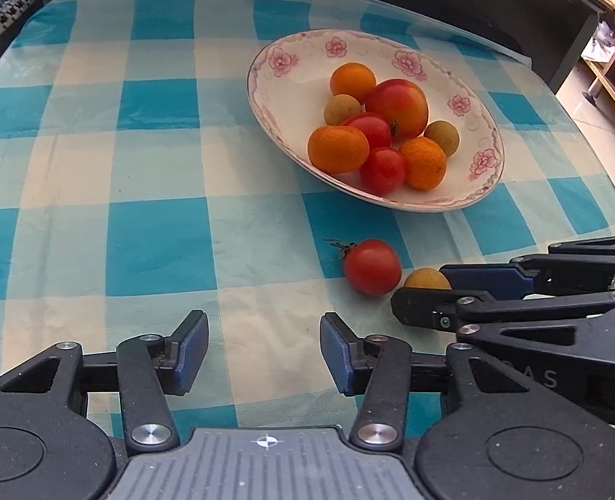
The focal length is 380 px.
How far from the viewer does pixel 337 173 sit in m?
0.207

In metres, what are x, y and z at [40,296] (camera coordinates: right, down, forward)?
(-0.132, 0.025, 0.157)

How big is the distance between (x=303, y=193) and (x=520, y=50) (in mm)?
392

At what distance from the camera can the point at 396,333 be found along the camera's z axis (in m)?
0.197

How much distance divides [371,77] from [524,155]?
0.161 metres

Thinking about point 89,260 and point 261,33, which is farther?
point 261,33

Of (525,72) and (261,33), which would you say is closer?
(261,33)

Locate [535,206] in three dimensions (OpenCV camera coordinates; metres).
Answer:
(0.186, -0.032, 0.270)

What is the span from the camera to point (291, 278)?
0.201m

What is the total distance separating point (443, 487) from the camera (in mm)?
48

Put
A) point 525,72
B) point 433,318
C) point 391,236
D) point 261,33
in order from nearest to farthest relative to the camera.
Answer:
point 433,318 → point 391,236 → point 261,33 → point 525,72

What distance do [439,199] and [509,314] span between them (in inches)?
4.60

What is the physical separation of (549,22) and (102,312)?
0.549m

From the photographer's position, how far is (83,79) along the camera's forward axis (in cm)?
23.3

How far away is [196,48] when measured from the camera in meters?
0.280

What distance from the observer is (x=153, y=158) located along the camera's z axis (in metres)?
0.216

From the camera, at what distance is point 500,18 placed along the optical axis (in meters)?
0.350
